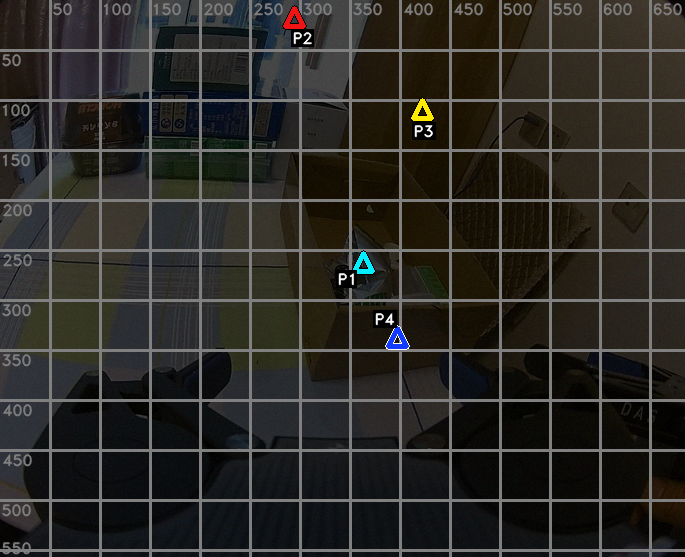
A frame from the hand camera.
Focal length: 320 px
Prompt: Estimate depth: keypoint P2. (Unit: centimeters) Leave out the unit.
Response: 119.8

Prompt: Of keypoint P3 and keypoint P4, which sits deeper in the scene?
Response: keypoint P3

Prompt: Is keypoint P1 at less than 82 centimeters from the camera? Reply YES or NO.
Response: YES.

